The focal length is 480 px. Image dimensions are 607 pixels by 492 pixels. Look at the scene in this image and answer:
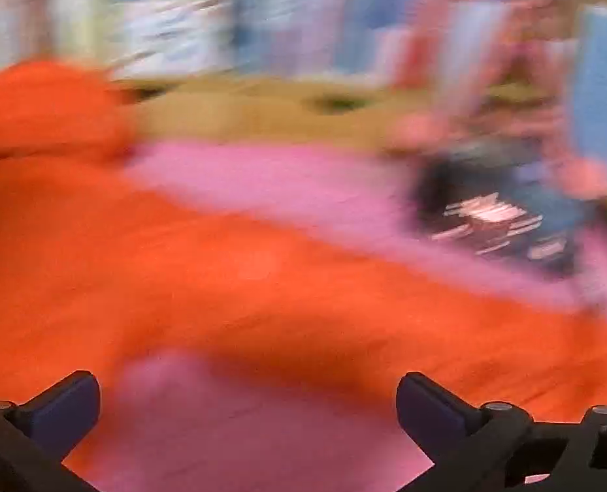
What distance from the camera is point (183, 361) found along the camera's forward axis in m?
0.226

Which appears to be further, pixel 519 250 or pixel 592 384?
pixel 519 250

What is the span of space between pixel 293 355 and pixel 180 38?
0.415 metres

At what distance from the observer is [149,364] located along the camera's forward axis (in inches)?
8.67

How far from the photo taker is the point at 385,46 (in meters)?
0.563

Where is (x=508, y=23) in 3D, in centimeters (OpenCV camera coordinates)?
(20.6, -21.8, 41.8)

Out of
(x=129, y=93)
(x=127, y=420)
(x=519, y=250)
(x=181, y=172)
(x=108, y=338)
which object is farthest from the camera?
(x=129, y=93)

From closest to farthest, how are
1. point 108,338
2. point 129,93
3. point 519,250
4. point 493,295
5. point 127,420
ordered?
point 127,420, point 108,338, point 493,295, point 519,250, point 129,93

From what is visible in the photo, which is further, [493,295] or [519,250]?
[519,250]

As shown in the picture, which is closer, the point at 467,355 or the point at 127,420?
the point at 127,420

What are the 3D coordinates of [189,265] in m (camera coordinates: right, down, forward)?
(-0.062, 0.010, 0.261)

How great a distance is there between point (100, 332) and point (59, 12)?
1.638 ft

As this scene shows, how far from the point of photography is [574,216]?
369mm

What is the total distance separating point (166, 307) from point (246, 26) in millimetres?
400

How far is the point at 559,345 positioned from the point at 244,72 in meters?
0.429

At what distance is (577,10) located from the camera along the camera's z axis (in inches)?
16.85

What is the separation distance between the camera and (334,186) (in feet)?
1.452

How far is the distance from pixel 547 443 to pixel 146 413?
16.6 cm

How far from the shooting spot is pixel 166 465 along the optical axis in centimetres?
17.4

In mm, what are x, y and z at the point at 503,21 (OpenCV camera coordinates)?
(204, -222, 422)

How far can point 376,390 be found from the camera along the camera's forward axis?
222mm

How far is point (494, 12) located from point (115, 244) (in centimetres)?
42.4

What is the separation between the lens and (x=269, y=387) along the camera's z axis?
0.219 m
